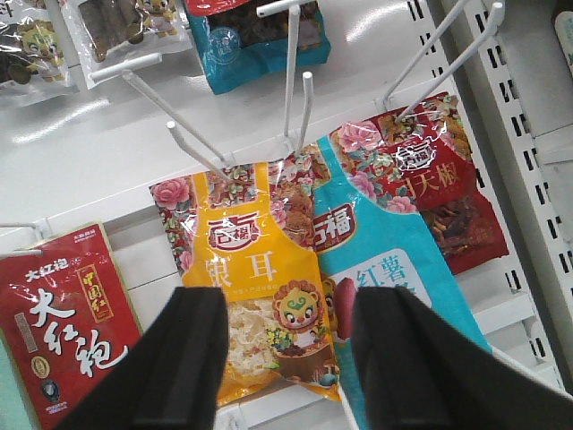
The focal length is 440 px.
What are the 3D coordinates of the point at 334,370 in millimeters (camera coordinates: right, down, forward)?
(53, 187, 488)

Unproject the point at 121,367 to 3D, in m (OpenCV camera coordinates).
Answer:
(-0.032, 0.032, 0.085)

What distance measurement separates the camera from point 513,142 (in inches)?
23.31

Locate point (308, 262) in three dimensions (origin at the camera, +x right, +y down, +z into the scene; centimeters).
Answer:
(2.4, 6.8, 48.5)

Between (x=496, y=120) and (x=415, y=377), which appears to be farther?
(x=496, y=120)

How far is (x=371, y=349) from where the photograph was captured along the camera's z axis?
9.6 centimetres

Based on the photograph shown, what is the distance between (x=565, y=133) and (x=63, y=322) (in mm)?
667

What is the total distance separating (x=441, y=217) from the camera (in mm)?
522

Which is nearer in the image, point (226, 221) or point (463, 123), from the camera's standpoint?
point (226, 221)

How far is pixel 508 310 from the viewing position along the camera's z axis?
0.561m

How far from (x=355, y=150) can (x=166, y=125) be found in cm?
25.0

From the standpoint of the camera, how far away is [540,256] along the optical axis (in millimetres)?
607

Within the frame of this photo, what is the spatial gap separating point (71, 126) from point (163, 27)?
175 mm

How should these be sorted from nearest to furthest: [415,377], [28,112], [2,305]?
1. [415,377]
2. [2,305]
3. [28,112]

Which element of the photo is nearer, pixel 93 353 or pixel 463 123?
pixel 93 353

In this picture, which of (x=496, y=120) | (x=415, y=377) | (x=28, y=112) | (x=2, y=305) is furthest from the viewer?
(x=496, y=120)

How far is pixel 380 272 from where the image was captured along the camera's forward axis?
47.5 centimetres

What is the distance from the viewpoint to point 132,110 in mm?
563

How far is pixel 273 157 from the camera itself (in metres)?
0.545

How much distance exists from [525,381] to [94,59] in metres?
0.557

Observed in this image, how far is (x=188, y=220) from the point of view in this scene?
529 mm

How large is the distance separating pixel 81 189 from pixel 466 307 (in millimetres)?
467

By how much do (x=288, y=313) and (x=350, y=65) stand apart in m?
0.328
